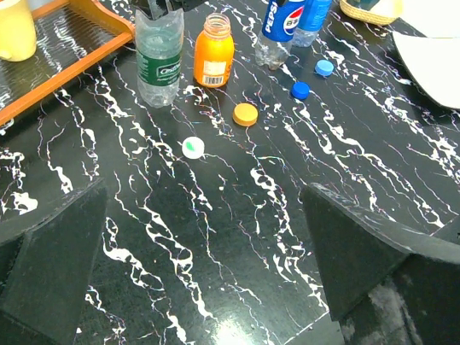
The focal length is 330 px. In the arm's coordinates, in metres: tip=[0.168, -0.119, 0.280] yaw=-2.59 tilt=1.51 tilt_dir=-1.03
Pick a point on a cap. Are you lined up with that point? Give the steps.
Cap: at (246, 114)
Going straight down, the gripper lands at: (184, 307)
Error right in the image ≈ 0.083 m
Error up in the image ≈ 0.285 m
Image right, in the arm's axes = (cos(yaw), sin(yaw)) = (cos(-2.59), sin(-2.59)) = (-0.852, -0.524)
Image up, in the arm's axes = (-sin(yaw), cos(yaw)) = (0.524, -0.852)
Move = error right × image right + error up × image up = 0.083 × (-0.852, -0.524) + 0.285 × (0.524, -0.852) = (0.079, -0.286) m
Target = tip + move = (0.168, -0.119) + (0.079, -0.286) = (0.247, -0.405) m
Distance to move = √(0.079² + (-0.286)²) = 0.297 m
Lined up (within 0.02 m)? 0.297 ≥ 0.02, so no
